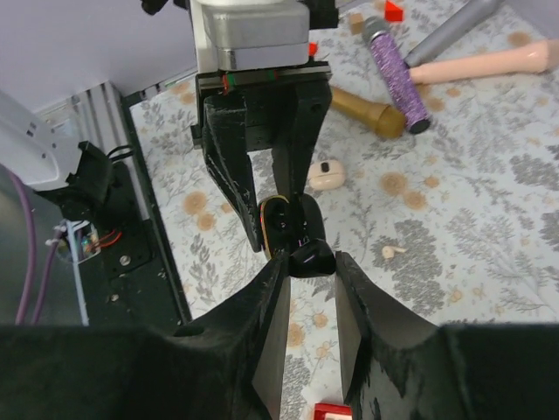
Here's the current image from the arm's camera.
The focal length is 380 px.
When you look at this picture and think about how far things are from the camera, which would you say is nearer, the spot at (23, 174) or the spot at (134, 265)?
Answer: the spot at (23, 174)
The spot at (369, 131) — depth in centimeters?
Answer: around 59.0 centimetres
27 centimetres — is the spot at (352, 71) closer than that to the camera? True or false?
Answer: false
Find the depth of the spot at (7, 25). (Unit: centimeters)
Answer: around 64.1 centimetres
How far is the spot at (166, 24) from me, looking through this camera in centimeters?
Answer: around 72.4 centimetres
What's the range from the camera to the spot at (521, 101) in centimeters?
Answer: around 55.4 centimetres
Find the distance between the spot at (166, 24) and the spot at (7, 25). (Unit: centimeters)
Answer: around 24.2 centimetres
